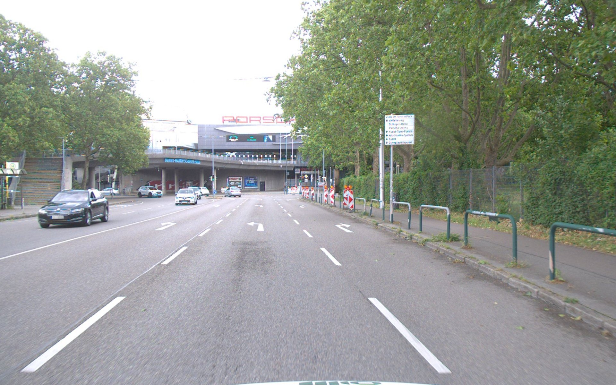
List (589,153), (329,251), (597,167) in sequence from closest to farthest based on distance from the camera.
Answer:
(329,251) < (597,167) < (589,153)

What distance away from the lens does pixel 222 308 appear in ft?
21.4

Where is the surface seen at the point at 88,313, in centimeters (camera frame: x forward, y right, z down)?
(617, -267, 141)

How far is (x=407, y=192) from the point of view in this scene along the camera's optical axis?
111 feet

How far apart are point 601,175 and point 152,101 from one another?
57.4 m

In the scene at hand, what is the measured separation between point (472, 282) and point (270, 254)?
189 inches

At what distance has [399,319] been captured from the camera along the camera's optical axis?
6.14 metres

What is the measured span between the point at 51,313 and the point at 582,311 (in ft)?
21.3

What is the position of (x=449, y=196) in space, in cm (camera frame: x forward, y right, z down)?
(2621, 693, 36)

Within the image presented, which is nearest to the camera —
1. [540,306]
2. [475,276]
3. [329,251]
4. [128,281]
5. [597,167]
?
[540,306]

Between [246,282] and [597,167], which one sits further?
[597,167]

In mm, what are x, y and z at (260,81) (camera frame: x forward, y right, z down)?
(33554, -3416, -6693)

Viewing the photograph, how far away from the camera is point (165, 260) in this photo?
10.5 meters

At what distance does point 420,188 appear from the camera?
3044cm

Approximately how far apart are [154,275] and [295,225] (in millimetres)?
12606

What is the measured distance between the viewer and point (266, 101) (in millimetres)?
45716

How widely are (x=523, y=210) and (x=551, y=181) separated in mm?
2485

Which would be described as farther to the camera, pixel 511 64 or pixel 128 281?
pixel 511 64

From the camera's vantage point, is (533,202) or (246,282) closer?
(246,282)

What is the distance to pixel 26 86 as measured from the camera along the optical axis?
4601 centimetres

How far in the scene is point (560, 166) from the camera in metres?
15.6

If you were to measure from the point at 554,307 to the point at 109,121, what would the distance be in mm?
60133

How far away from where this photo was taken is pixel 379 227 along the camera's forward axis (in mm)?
21417
